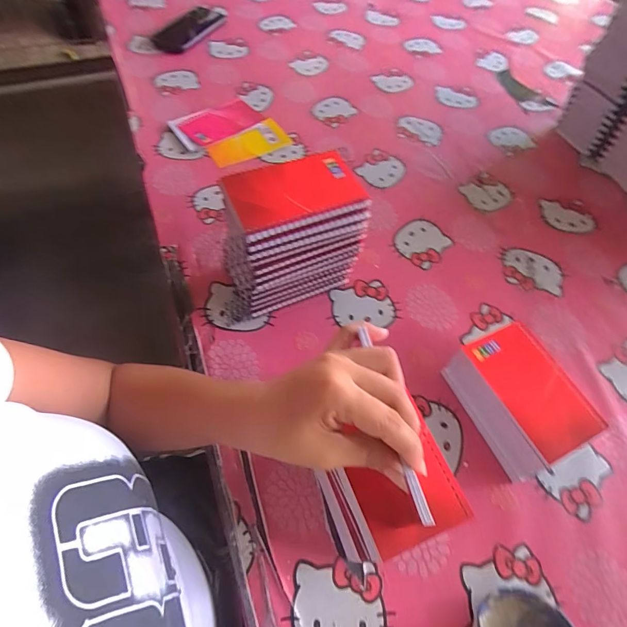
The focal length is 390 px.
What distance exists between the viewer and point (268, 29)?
33.80 inches

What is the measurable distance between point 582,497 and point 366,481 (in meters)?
0.25

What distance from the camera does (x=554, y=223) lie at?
59.4cm

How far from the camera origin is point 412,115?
0.71 m

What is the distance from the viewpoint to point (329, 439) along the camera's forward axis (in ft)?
0.78

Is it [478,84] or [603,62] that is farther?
[478,84]

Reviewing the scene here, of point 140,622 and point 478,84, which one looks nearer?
point 140,622

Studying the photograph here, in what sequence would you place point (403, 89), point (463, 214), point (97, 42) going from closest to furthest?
point (463, 214)
point (403, 89)
point (97, 42)

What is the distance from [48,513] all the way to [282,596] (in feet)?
0.73

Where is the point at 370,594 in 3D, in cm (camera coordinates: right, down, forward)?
(4.9, 24.3, 34.1)

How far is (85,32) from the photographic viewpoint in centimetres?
128.9

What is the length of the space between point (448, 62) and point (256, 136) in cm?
44.2

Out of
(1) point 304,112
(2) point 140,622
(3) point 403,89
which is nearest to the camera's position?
(2) point 140,622

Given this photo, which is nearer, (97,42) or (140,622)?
(140,622)

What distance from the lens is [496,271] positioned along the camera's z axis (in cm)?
53.6

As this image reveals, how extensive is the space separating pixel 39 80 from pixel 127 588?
1638 millimetres

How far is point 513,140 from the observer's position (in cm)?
68.9

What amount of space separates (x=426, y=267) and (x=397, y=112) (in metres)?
0.36

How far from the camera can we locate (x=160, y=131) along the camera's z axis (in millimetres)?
643

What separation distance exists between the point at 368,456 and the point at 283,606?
19.1 cm

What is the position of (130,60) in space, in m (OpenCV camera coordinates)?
(-0.355, -0.492, 0.764)

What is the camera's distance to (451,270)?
1.741 ft

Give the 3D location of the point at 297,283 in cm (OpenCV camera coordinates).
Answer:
(-1.8, -3.5, 45.2)
